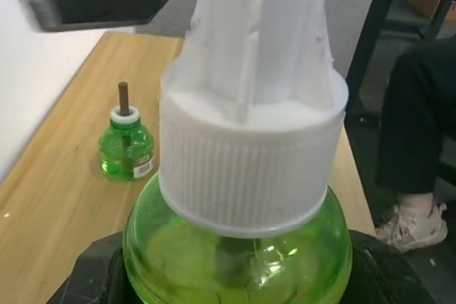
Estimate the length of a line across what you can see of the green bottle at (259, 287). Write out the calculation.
Actual size ~ 3.7 cm
Endpoints: (128, 276), (341, 295)
Apparent size = sqrt((341 - 128)**2 + (295 - 276)**2) = 214 px
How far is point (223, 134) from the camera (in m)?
0.055
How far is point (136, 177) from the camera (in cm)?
32.1
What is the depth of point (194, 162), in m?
0.059
